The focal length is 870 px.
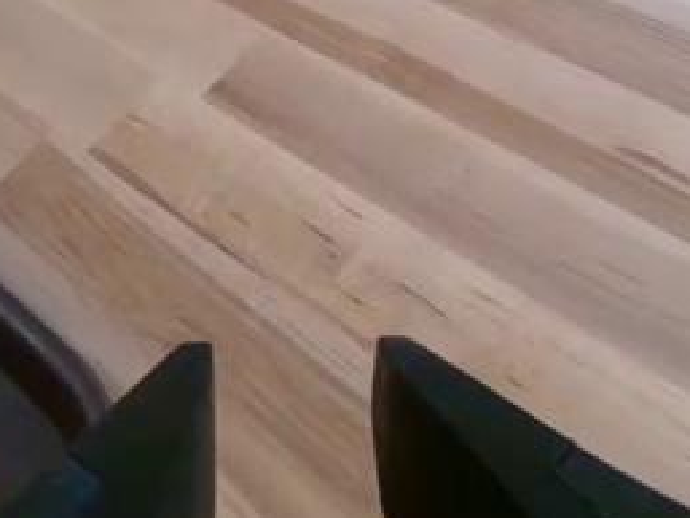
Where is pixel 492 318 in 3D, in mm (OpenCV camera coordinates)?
(45, 18, 286)

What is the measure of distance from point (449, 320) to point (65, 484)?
0.227 metres

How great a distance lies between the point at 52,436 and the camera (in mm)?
280

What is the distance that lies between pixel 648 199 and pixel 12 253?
0.741ft

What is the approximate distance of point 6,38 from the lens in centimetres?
37.7

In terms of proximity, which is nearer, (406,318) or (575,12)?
(406,318)

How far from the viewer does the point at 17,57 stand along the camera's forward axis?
370 millimetres

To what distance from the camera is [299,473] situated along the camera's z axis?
0.883 feet

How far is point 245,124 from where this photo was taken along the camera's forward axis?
335mm

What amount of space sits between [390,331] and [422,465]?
0.661 feet

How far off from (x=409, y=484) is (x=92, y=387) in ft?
0.657

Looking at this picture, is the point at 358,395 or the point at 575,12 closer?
the point at 358,395

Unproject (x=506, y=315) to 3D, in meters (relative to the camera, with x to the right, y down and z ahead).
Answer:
(0.049, 0.017, 0.286)

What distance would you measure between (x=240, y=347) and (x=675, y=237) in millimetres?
142

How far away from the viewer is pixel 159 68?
35.6 centimetres

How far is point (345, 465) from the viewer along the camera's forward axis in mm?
268

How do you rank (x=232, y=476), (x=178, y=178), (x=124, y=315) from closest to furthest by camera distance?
(x=232, y=476) → (x=124, y=315) → (x=178, y=178)

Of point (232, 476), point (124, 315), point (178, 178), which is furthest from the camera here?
point (178, 178)

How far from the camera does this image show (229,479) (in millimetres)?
270

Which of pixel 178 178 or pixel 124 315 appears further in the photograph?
pixel 178 178

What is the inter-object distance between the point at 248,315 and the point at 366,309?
0.130 ft

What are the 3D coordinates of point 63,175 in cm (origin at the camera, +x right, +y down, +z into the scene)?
(-11.3, -3.3, 33.5)

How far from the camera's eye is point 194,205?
320 millimetres
